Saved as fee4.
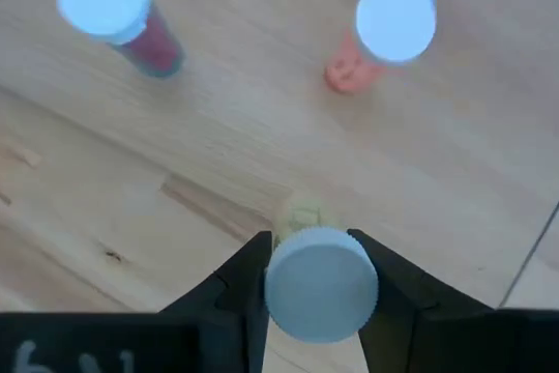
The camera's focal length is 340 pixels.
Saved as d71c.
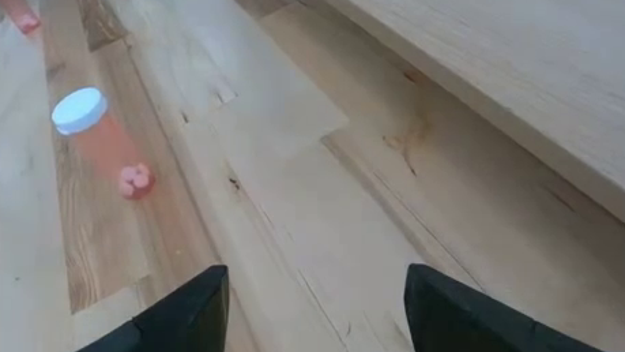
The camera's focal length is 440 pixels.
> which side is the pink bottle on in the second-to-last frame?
Right.
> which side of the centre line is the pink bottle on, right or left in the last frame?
Left.
